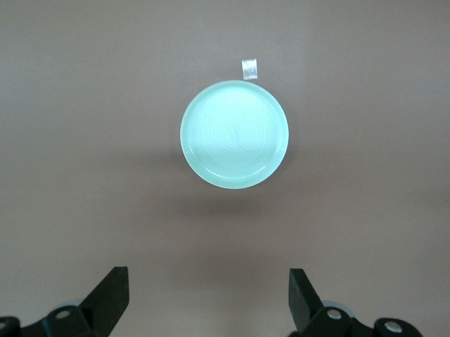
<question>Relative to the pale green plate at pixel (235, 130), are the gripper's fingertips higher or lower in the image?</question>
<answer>lower</answer>
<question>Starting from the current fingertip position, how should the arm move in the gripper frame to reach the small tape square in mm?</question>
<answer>46 millimetres to the right, 213 millimetres up and 306 millimetres forward</answer>
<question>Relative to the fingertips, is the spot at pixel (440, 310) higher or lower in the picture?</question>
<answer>lower</answer>
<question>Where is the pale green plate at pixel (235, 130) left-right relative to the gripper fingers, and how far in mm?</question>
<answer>24 millimetres to the right</answer>
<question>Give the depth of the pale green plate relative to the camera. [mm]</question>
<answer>475 millimetres</answer>
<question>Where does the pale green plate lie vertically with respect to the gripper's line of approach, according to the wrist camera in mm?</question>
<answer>106 millimetres up</answer>
